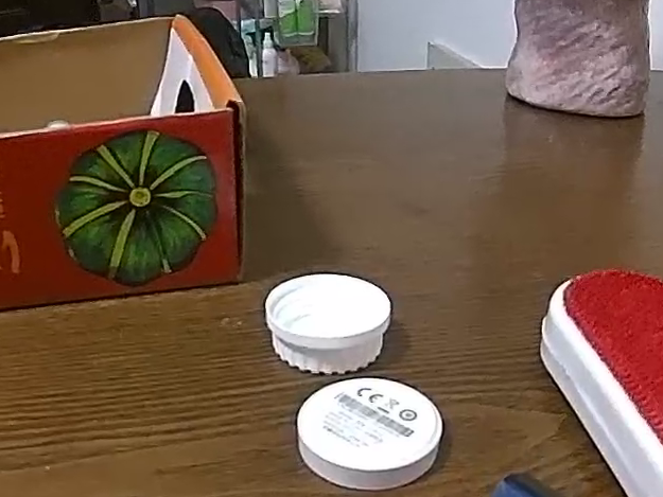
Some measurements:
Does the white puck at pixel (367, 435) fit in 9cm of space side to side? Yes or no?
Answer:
yes
